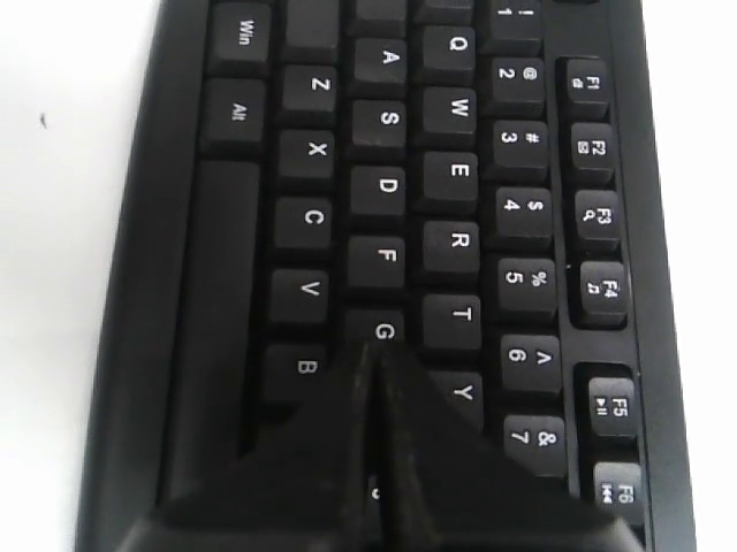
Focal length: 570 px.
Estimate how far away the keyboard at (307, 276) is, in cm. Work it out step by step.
Actual span ≈ 14.4 cm
Opposite edges: (111, 276), (667, 276)
Span in the image = 667 - 111 = 556 px
Depth = focal length * actual span / span in the image = 570 * 14.4 / 556 = 14.8 cm
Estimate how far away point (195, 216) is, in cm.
14.7
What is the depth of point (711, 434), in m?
0.159
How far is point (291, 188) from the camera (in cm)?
15.0
